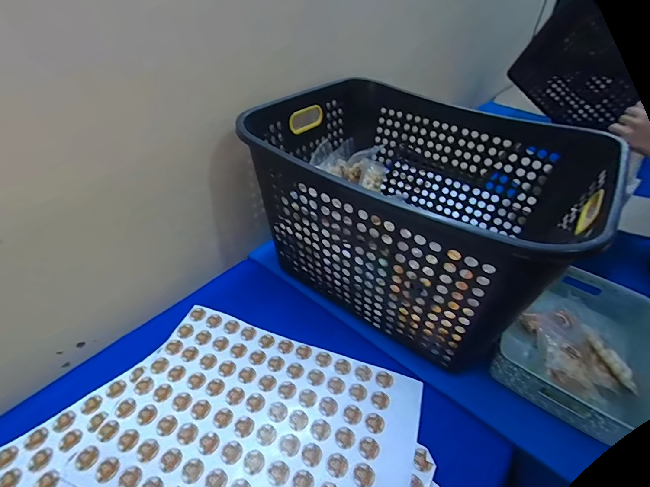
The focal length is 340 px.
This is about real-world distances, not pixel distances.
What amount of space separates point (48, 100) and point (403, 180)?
2.429 feet

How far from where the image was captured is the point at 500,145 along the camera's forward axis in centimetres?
70.7

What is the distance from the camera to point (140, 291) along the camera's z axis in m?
0.69

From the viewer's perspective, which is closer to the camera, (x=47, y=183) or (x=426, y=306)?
(x=426, y=306)

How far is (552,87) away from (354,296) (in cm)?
150.7

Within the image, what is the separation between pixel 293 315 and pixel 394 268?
1.017 feet

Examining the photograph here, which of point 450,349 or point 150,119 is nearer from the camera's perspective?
point 450,349

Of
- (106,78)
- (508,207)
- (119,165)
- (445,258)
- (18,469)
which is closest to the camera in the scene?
(445,258)

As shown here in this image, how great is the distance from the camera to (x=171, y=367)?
0.61 meters

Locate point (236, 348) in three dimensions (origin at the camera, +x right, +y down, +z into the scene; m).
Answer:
(-0.171, 0.202, 0.647)

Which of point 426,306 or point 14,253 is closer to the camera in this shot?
point 426,306

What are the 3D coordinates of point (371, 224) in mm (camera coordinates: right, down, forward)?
(65, -27, 478)

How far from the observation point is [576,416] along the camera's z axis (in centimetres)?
53.7

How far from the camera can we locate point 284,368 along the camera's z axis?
620mm

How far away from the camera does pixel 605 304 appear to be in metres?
0.73

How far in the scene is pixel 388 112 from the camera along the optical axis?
0.81m

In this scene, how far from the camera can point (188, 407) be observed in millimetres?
558

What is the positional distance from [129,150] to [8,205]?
0.21 metres

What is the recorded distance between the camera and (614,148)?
617mm

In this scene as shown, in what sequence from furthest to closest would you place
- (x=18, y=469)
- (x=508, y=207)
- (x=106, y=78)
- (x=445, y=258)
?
(x=508, y=207), (x=106, y=78), (x=18, y=469), (x=445, y=258)

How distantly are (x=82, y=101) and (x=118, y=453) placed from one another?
57.8 centimetres

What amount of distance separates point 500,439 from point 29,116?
0.94 meters

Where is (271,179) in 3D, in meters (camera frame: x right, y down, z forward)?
(-0.091, -0.108, 0.568)
